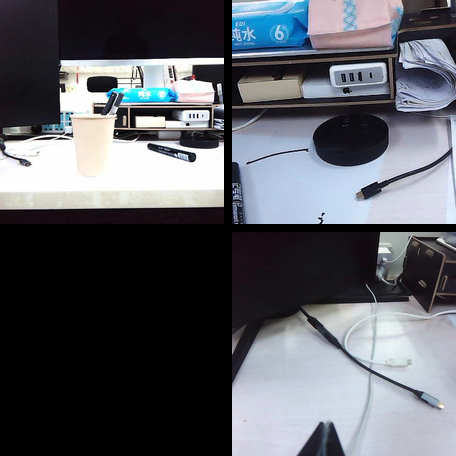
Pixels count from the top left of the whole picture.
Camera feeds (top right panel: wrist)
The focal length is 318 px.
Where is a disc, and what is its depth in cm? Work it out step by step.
Location: (351, 140)
Edge pixels: (313, 140), (388, 140)
Span in the image = 388 - 313 = 75 px
Actual span ≈ 9.8 cm
Distance from the camera = focal length × actual span / span in the image = 318 × 9.8 / 75 = 41.6 cm
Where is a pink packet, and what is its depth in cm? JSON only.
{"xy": [355, 6], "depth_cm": 40.3}
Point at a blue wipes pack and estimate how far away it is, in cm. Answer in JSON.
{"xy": [240, 26], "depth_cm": 42.4}
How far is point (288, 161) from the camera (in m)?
0.406
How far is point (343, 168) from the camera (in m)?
0.381
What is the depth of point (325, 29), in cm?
39.4
